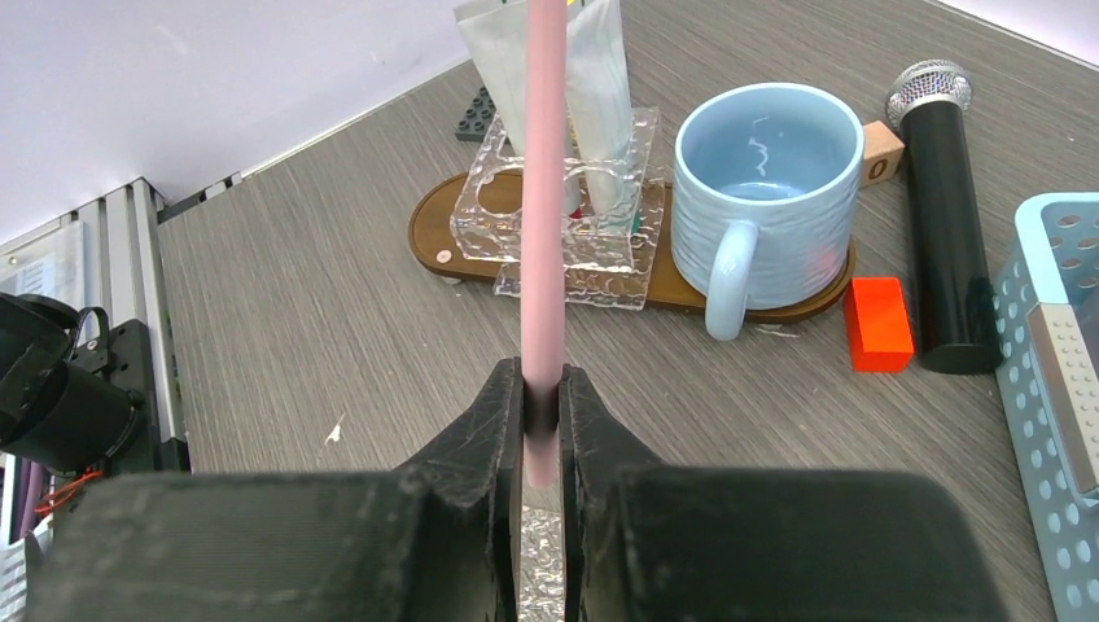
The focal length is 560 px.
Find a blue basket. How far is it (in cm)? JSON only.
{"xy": [1047, 281], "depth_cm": 24.3}
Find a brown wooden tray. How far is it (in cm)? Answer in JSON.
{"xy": [673, 294], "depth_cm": 34.6}
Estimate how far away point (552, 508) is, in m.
0.315
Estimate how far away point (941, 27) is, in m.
0.468
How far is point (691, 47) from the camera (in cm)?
52.1
